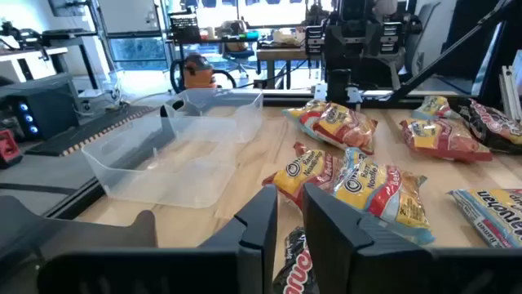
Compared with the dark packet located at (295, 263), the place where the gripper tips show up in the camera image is higher.
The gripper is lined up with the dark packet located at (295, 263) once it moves 1.6 cm to the right and 10.4 cm down.
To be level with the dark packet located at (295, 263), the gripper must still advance 7.3 cm.
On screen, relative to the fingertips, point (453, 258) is lower.
